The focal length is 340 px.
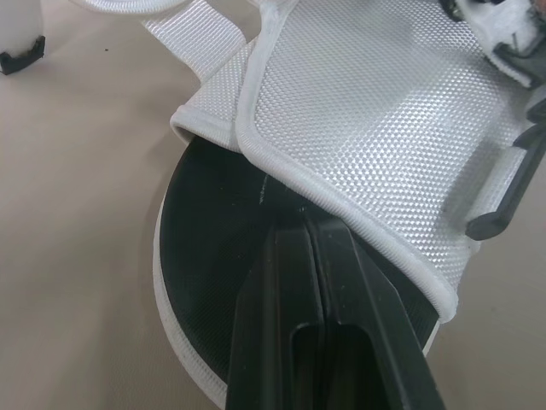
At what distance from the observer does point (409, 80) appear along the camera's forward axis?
0.107 meters

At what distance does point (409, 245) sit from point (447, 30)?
0.269 feet

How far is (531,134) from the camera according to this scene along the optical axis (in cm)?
9.9

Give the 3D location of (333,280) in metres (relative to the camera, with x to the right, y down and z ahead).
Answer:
(0.011, 0.014, 0.062)

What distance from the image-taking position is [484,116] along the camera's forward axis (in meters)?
0.109

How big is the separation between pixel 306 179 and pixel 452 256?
48mm

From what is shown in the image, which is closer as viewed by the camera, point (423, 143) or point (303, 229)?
point (303, 229)

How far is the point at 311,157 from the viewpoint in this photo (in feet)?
0.299

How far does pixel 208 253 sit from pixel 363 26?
9.3 centimetres

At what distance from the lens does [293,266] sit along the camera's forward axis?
0.064 m

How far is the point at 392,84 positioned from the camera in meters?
0.105

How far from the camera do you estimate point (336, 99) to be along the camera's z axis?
0.101 metres

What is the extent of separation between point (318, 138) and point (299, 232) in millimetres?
34

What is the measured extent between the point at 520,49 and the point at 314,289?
10.4cm

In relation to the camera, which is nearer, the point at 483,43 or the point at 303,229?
the point at 303,229

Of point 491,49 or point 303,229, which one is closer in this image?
point 303,229

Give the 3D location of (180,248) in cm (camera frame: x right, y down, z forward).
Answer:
(-2.7, 1.3, 9.7)

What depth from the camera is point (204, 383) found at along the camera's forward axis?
0.085 m

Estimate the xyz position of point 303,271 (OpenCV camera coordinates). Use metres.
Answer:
(0.005, 0.012, 0.063)

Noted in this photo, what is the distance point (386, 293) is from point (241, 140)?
0.184 ft

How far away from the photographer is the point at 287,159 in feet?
0.297
